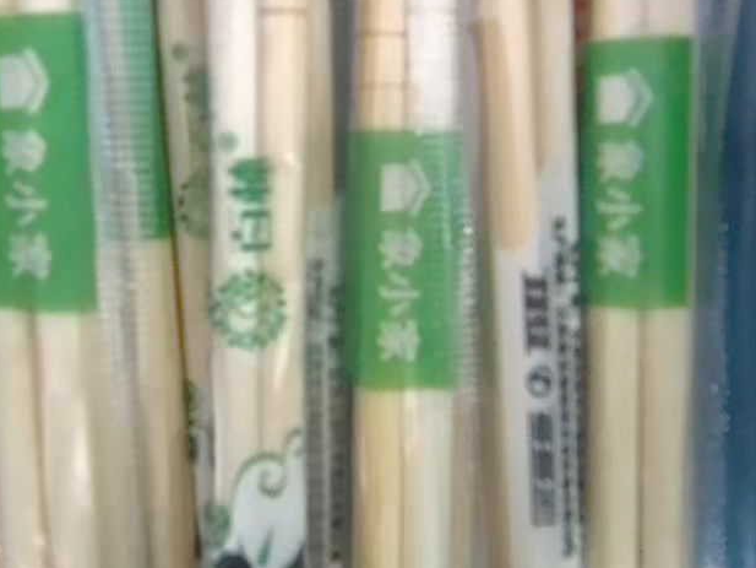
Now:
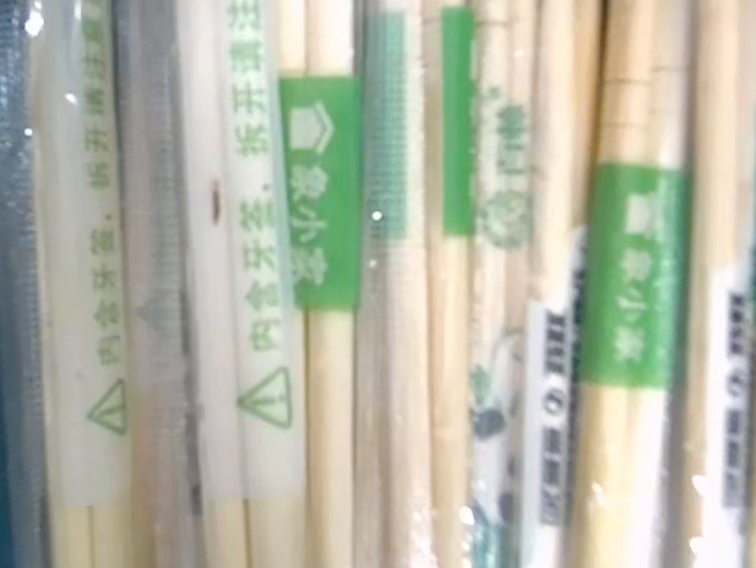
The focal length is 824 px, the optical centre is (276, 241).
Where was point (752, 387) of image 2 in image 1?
[575, 384]
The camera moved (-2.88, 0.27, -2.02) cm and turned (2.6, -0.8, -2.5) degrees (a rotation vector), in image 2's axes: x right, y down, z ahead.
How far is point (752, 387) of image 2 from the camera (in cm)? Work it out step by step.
Same point in image 1: (575, 384)
Lens distortion: small, but non-square pixels can throw off triangulation
Depth by eye ≈ 10.3 cm
